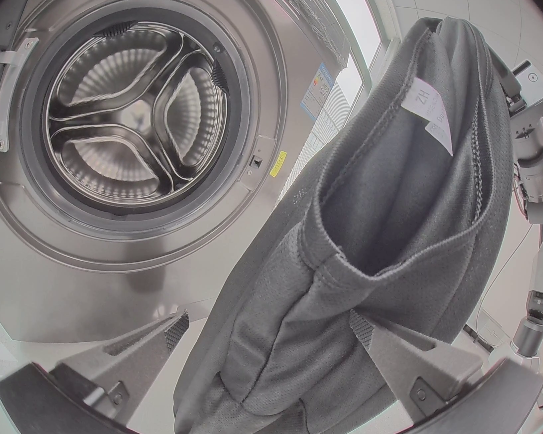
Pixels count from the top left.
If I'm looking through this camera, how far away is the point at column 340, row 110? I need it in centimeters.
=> 164.5 centimeters
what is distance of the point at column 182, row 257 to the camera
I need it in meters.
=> 0.285 meters
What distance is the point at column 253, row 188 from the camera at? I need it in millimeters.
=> 328 millimeters
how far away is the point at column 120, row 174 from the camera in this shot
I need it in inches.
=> 14.2 inches
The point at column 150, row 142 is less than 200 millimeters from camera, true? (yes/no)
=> no
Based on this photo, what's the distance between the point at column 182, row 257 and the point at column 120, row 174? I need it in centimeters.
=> 31.7 centimeters
